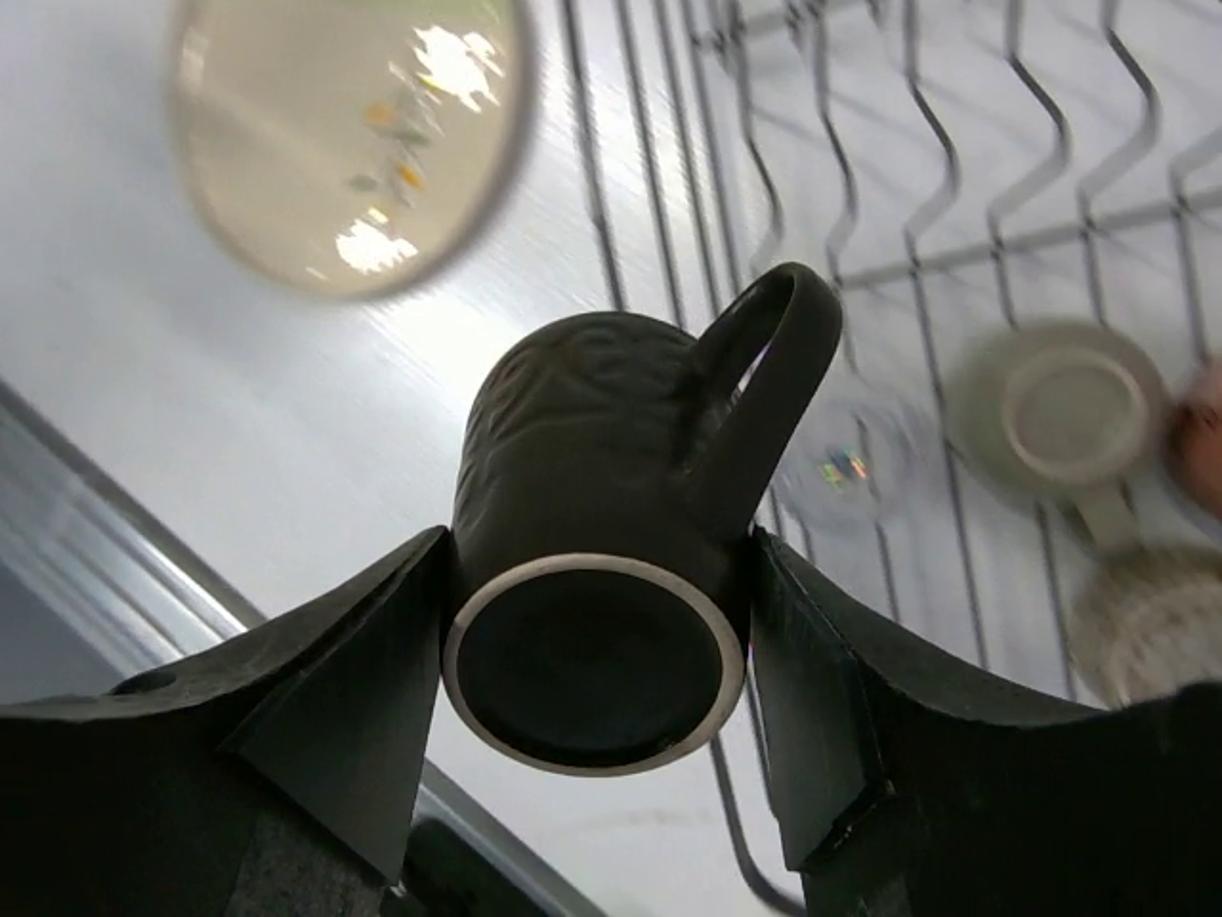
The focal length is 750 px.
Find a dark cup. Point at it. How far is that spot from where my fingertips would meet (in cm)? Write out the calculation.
Where the fingertips would meet: at (599, 547), depth: about 14.9 cm
Dark cup: at (617, 472), depth: about 12.5 cm
Ahead = object depth - fingertip depth = 12.5 - 14.9 = -2.4 cm
Right of the fingertips: about 0.4 cm
Down from the fingertips: about -1.5 cm
Straight-line distance = sqrt(ahead^2 + right^2 + down^2) = sqrt((-2.4)^2 + 0.4^2 + (-1.5)^2) = 2.9 cm
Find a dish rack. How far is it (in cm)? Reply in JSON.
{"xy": [986, 167], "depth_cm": 30.0}
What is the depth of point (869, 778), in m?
0.07
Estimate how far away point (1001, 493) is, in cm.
31.1
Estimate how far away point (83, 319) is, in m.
0.46
